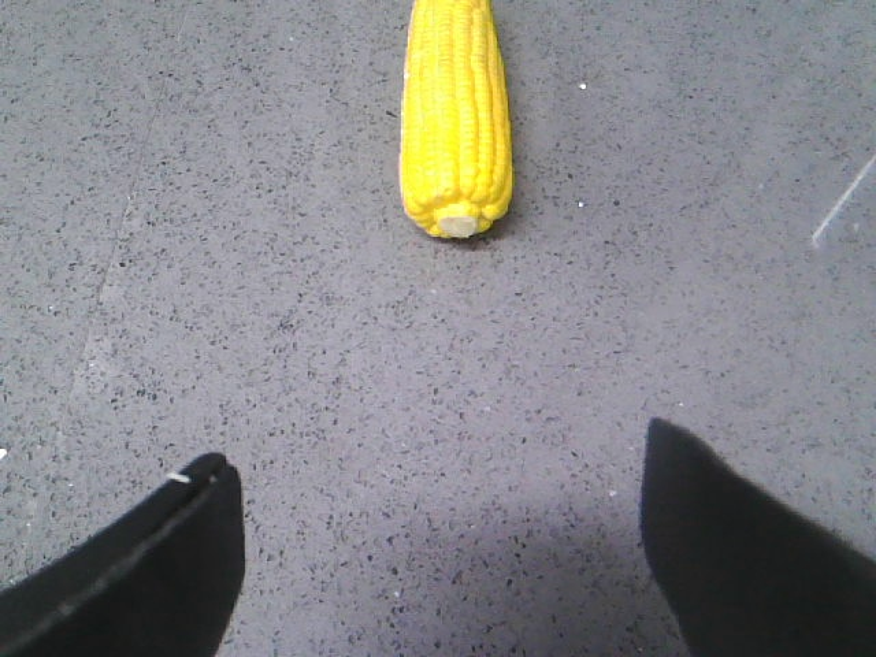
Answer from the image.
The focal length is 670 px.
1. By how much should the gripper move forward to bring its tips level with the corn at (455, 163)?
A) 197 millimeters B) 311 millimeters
A
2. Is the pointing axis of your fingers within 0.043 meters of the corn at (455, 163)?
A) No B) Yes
B
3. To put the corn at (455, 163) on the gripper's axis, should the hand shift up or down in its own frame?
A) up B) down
A
